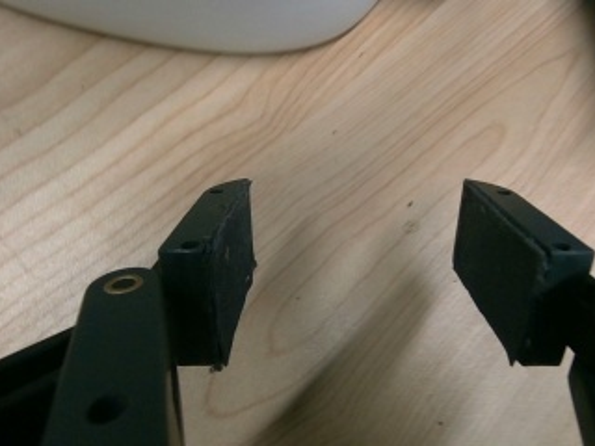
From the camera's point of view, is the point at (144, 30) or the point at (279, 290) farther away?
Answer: The point at (144, 30).
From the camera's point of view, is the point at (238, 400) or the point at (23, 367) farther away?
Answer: The point at (238, 400).
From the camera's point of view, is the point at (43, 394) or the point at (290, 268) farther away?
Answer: The point at (290, 268).
